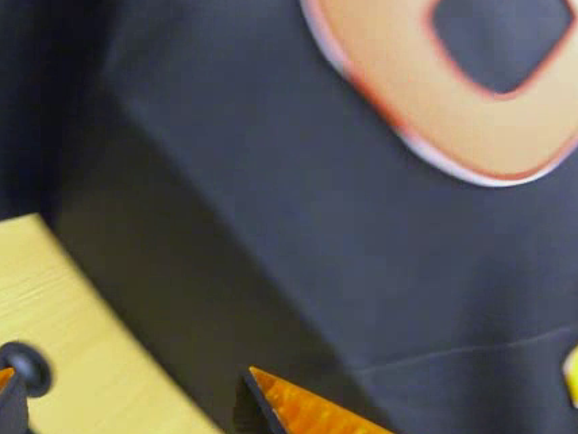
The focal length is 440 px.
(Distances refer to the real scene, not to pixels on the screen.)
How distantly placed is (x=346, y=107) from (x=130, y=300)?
0.286 m

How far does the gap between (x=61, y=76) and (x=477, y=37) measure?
33.3 cm

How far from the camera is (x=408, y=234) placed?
1.027 feet

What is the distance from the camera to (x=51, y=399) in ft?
0.892

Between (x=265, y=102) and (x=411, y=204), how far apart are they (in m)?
0.133

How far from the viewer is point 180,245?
35.2cm

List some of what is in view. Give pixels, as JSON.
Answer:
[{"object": "small round dark grommet", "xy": [23, 365]}]

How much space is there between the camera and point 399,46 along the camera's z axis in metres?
0.274

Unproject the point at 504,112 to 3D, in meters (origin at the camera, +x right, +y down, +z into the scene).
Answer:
(0.163, -0.080, 0.279)

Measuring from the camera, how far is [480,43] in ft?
0.869

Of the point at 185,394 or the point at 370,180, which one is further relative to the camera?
the point at 185,394

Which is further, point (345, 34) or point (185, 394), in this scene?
point (185, 394)

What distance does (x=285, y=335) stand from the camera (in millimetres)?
356

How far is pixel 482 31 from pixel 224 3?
0.618 feet

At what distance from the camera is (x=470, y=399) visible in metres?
0.338

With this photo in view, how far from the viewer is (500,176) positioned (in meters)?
0.291

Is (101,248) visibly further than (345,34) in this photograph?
Yes

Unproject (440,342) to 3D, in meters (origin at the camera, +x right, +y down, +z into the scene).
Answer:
(0.132, 0.112, 0.329)
